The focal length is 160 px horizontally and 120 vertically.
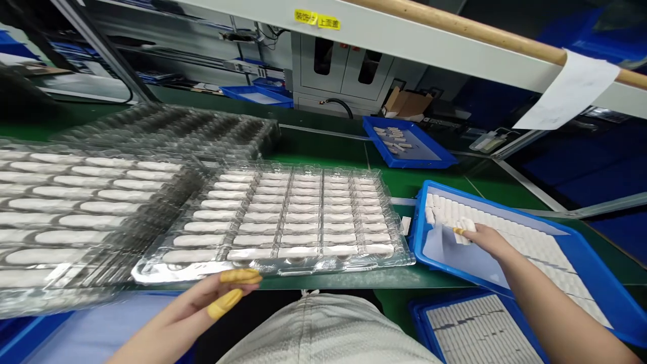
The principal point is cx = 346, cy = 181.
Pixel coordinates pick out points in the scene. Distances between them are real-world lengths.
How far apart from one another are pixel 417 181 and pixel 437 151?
28.8 cm

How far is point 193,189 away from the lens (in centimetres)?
42.1

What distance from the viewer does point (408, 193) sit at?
0.74 m

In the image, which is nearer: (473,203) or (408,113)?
(473,203)

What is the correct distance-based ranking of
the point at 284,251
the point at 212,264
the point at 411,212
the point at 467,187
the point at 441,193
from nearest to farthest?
the point at 212,264
the point at 284,251
the point at 411,212
the point at 441,193
the point at 467,187

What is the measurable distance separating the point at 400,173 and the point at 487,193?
42.73 inches

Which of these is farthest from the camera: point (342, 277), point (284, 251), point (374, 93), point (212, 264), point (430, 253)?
point (374, 93)

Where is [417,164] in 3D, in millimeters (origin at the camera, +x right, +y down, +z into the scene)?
(327, -107, 730)

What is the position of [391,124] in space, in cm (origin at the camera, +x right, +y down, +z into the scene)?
(29.5, -51.1, 105.1)

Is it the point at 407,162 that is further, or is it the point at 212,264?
the point at 407,162

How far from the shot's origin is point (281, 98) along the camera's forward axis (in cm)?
149.7

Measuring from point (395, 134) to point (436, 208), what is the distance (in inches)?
26.32

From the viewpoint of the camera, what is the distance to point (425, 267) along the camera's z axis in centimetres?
43.1

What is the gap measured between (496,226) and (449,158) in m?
0.45

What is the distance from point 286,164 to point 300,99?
3.821 feet

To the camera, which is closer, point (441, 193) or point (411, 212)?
point (411, 212)

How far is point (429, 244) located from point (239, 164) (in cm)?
61.3

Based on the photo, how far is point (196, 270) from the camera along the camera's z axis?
260 millimetres

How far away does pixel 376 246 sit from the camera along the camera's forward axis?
37.4 cm

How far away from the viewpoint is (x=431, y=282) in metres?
0.41

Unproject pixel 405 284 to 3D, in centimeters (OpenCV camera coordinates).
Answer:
(14.7, 33.7, 39.3)

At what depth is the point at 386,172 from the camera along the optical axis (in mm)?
764

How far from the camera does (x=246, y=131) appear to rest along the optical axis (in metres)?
0.63
